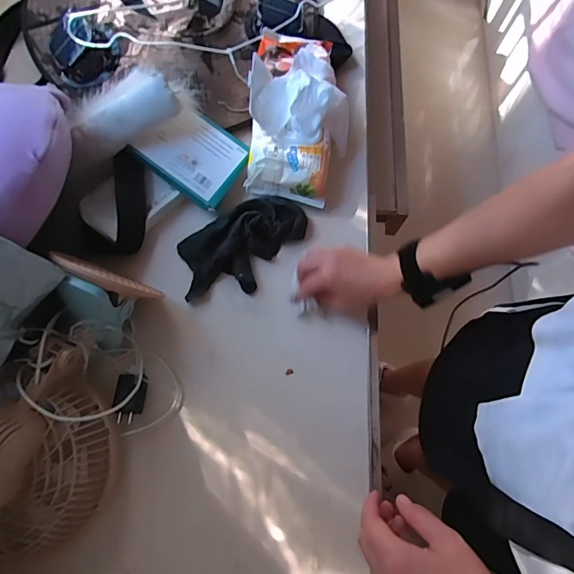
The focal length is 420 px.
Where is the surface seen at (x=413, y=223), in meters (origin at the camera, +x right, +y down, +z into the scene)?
(0.567, -0.284, 1.876)

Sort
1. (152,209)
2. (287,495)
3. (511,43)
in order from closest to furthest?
(287,495), (152,209), (511,43)

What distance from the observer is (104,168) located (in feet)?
1.869

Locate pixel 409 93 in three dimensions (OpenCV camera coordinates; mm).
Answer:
(485, -762, 1655)

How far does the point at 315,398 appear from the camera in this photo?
54.3 centimetres

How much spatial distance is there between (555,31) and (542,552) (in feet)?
4.218

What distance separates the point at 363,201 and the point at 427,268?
212 mm

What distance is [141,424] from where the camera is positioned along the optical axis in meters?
0.505

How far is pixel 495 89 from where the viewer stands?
1582 millimetres

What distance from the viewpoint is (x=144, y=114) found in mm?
521

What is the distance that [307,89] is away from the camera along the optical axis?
1.729 ft

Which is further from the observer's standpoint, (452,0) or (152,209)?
(452,0)

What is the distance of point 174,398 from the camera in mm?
519

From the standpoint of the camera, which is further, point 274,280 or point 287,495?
point 274,280

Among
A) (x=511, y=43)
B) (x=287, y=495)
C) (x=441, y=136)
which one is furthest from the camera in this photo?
(x=441, y=136)

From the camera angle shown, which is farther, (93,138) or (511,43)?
(511,43)

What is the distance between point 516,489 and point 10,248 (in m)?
0.491

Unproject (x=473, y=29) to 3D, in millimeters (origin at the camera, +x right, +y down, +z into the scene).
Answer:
(757, -1047, 1706)

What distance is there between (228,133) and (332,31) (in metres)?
0.281

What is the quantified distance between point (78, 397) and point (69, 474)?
79 mm

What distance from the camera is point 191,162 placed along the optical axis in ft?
1.889

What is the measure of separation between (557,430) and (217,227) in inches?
17.12

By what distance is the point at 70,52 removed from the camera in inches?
22.85
